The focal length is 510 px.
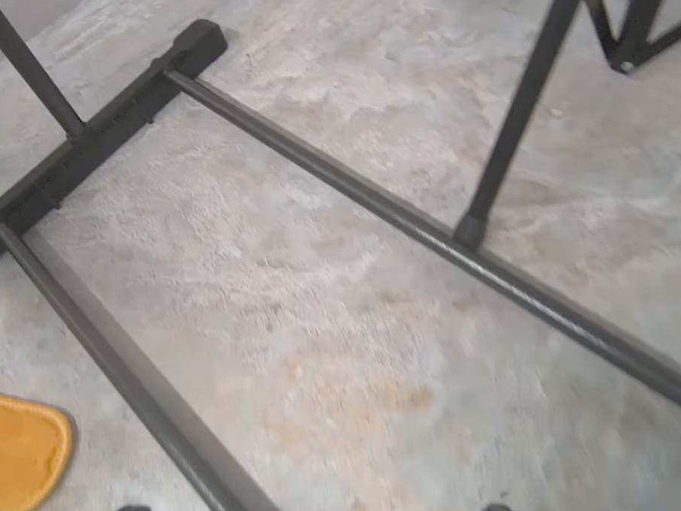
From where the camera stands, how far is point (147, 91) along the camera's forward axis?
0.437 metres

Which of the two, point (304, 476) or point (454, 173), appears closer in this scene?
point (304, 476)

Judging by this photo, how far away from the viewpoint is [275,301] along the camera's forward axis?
13.15 inches

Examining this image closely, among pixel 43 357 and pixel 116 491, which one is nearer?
pixel 116 491

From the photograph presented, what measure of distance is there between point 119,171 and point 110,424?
0.671 feet

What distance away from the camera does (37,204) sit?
1.330 feet

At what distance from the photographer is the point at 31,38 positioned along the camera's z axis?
0.555 metres

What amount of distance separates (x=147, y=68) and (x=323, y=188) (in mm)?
210

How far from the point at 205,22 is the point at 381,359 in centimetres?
34.5

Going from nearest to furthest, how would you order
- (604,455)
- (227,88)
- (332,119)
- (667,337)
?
1. (604,455)
2. (667,337)
3. (332,119)
4. (227,88)

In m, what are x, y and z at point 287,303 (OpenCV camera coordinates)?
(-0.036, 0.029, 0.332)

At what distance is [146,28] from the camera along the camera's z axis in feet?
1.710

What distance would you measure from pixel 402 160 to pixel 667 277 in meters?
0.176

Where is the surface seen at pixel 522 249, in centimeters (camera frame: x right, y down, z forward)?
(11.1, -0.3, 32.2)

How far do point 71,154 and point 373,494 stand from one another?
1.128 ft

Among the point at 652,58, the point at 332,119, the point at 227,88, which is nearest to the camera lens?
the point at 652,58

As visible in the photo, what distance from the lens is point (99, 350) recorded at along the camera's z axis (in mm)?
317

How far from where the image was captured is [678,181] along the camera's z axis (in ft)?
1.073

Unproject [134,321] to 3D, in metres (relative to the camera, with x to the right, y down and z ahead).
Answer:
(-0.145, 0.043, 0.346)

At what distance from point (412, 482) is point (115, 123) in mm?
355

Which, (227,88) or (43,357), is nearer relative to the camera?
(43,357)

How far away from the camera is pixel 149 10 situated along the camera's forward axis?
21.28 inches

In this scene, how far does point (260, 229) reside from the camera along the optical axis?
1.200 ft
